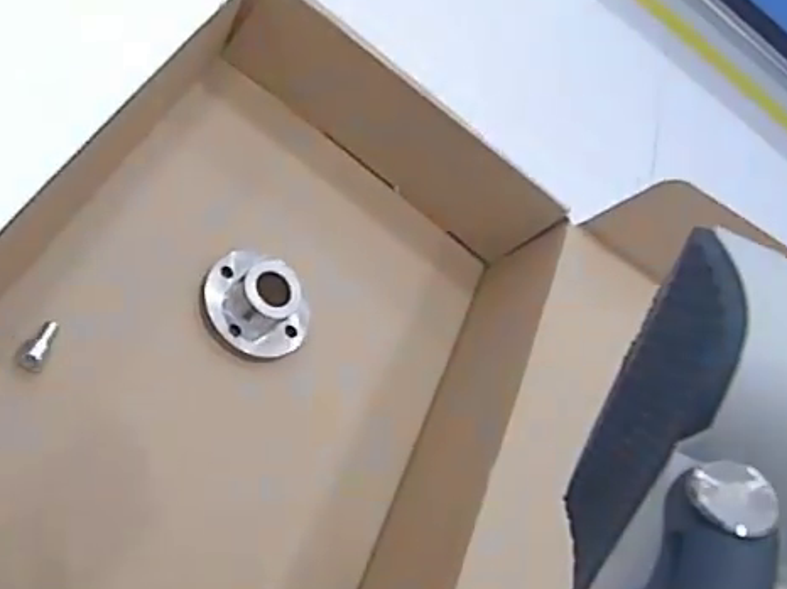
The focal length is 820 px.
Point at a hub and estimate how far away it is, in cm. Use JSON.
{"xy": [249, 294], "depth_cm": 36.4}
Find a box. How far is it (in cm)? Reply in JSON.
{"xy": [326, 529], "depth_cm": 34.5}
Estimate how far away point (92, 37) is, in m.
0.407
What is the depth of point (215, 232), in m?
0.391
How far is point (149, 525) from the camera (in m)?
0.318
